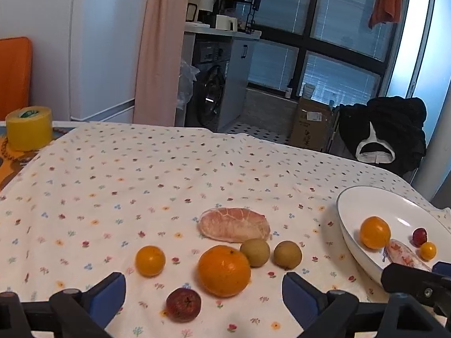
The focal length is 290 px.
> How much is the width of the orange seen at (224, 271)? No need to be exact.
4cm
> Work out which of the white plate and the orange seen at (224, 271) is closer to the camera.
the orange
